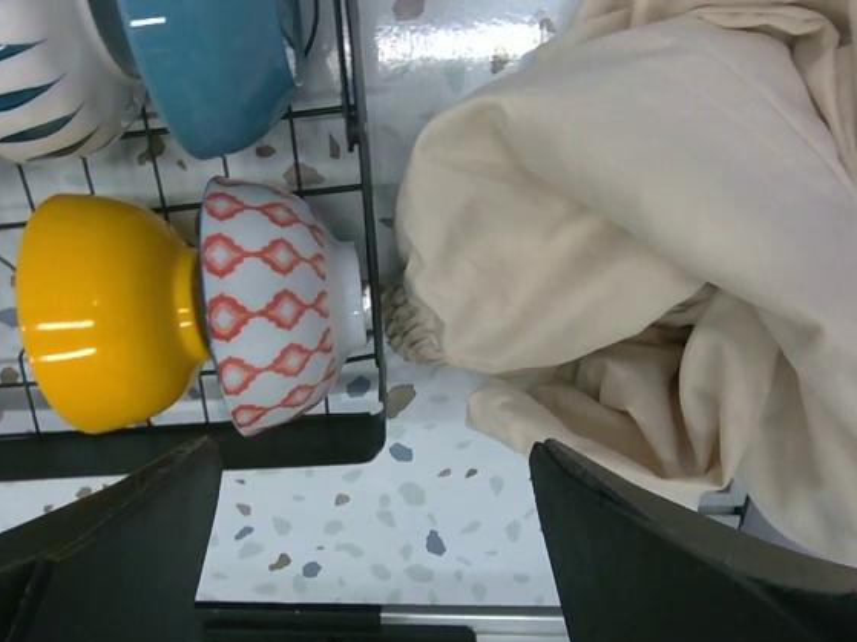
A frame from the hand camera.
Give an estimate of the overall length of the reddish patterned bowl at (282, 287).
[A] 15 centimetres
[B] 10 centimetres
B
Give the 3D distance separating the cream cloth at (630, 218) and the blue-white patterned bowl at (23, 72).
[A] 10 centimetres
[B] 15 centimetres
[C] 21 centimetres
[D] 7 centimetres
C
